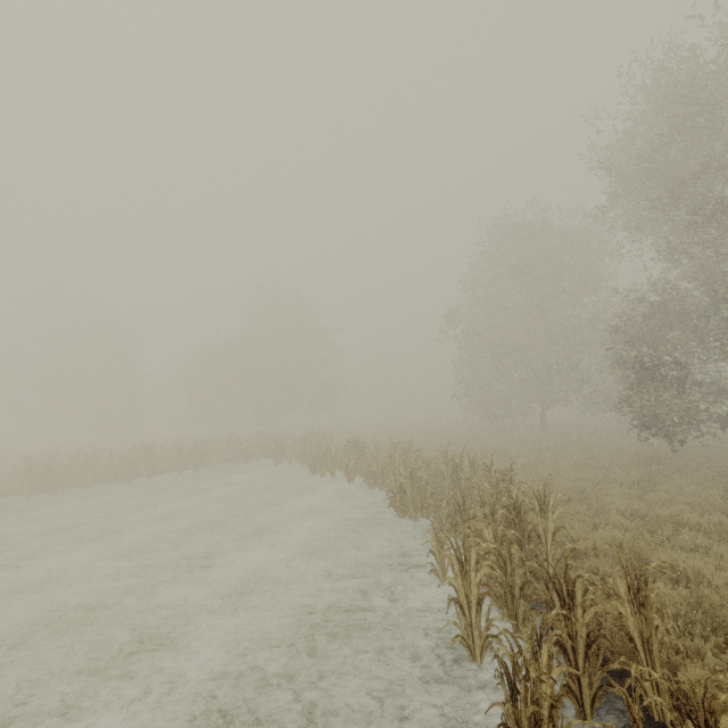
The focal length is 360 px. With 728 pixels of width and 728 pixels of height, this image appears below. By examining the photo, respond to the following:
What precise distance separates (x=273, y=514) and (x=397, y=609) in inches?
314

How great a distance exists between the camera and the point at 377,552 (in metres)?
9.64

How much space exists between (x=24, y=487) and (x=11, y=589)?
1034 cm

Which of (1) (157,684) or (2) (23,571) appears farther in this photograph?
(2) (23,571)

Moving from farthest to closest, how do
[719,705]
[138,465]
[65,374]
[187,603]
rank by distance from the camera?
[65,374], [138,465], [187,603], [719,705]

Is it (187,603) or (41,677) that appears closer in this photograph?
(41,677)

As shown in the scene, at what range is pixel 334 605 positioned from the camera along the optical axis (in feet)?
24.2

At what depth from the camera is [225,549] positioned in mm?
10844

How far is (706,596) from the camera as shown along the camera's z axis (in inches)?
214

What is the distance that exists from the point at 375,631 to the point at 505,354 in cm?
2520

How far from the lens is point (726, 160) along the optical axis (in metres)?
12.7

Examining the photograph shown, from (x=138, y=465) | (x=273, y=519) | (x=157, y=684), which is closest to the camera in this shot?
(x=157, y=684)

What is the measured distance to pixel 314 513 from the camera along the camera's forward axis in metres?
13.4

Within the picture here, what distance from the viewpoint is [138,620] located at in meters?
7.46

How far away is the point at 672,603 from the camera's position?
5562mm

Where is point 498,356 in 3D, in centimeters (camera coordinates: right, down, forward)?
(1064, -58, 2873)

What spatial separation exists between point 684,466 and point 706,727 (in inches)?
619

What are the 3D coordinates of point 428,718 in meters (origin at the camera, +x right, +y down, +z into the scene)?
(0.80, 4.43, 4.55)

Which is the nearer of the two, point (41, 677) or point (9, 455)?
point (41, 677)

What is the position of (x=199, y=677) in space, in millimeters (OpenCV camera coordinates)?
(-2582, 4923, 5719)
